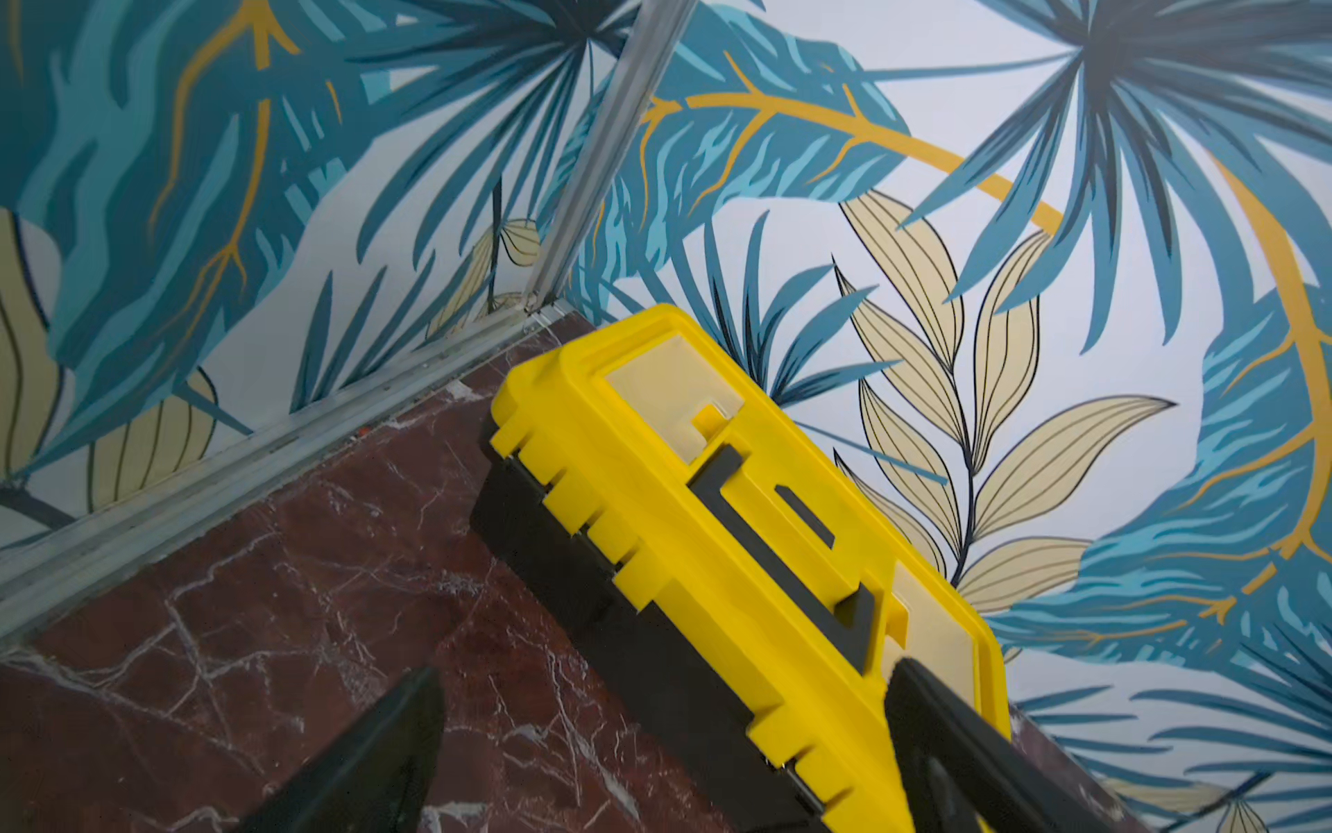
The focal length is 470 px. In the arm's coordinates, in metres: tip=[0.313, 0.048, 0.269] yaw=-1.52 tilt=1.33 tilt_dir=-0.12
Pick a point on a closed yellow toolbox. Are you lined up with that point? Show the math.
Closed yellow toolbox: pixel (720, 541)
Where the gripper would land if lowered vertically: below the image
Gap right in the image ≈ 0.083 m
Gap up in the image ≈ 0.096 m
Image right, in the arm's axes = (cos(yaw), sin(yaw)) = (cos(-1.52), sin(-1.52)) = (0.051, -0.999)
Image up, in the arm's axes = (-sin(yaw), cos(yaw)) = (0.999, 0.051)
Move = gap right × image right + gap up × image up = 0.083 × (0.051, -0.999) + 0.096 × (0.999, 0.051) = (0.100, -0.078) m
New position = tip + move = (0.313, 0.048) + (0.100, -0.078) = (0.413, -0.030) m
Distance to move = √(0.100² + (-0.078)²) = 0.127 m
Lined up (within 0.02 m)? 0.127 ≥ 0.02, so no
